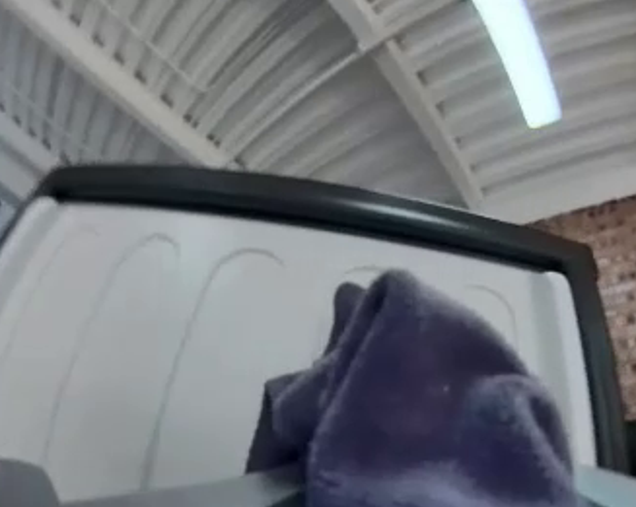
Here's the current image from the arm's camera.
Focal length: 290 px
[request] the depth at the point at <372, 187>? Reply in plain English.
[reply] I'd say 233 cm.
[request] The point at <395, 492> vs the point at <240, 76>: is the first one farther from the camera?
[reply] No
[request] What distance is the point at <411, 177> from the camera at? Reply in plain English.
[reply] Its depth is about 215 cm.
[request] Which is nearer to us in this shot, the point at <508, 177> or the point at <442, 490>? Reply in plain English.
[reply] The point at <442, 490> is closer.
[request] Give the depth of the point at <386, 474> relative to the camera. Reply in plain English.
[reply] It's about 6 cm away.
